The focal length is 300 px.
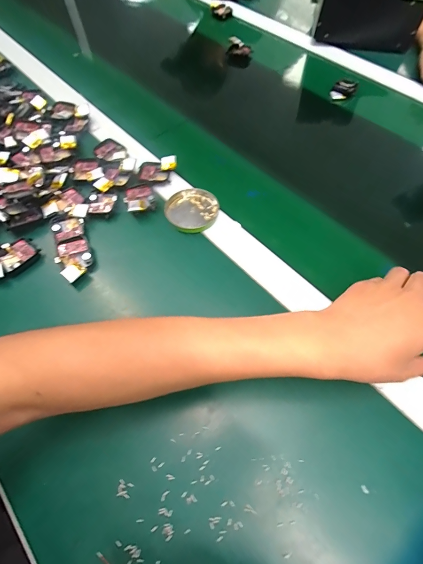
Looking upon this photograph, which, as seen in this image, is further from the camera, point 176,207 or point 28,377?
point 176,207

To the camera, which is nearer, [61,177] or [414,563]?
[414,563]

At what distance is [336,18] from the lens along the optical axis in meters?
0.539

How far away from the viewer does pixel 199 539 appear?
0.753 ft

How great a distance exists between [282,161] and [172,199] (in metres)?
0.522

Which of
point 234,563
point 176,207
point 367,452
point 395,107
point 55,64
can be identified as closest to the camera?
point 234,563

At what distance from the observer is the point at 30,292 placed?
369 millimetres

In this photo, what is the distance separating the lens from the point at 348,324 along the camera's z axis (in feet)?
0.755

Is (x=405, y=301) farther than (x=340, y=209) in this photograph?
No

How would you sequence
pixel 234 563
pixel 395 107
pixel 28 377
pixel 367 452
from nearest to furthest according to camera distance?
1. pixel 28 377
2. pixel 234 563
3. pixel 367 452
4. pixel 395 107

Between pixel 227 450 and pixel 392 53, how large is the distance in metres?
0.735

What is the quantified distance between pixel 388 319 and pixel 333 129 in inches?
25.35

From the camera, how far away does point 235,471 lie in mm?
250

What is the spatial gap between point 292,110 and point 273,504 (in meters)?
0.753

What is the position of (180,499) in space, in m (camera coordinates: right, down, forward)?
(-0.025, 0.176, 0.242)

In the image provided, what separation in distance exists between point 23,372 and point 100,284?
16.0cm

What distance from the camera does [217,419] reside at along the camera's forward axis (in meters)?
0.268

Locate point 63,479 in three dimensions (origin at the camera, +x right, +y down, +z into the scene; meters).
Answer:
(-0.126, 0.167, 0.254)

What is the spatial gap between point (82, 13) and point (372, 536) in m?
1.746

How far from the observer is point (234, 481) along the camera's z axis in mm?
247

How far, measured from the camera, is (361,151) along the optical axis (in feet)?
2.417

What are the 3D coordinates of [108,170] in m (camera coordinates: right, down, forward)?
(-0.138, -0.150, 0.402)

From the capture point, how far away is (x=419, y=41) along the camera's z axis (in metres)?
0.547
